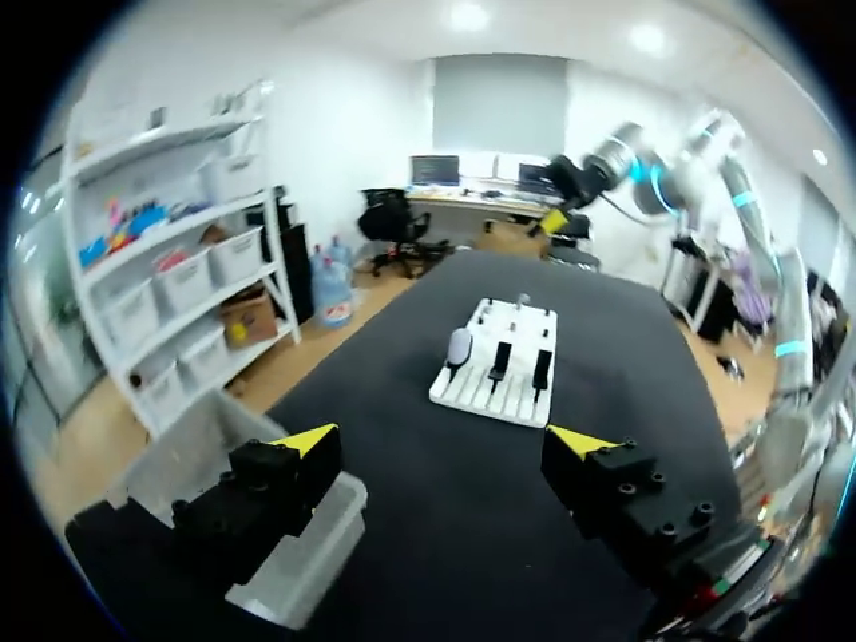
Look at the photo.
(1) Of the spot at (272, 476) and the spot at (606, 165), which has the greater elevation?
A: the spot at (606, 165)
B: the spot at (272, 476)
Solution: A
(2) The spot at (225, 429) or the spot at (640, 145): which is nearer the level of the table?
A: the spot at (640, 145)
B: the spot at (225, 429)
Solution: B
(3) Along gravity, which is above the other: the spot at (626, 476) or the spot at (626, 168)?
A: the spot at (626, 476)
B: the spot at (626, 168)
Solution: B
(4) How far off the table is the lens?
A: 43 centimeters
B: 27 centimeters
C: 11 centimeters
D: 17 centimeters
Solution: B
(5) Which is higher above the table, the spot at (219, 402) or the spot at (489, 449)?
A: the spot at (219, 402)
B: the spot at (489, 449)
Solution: A
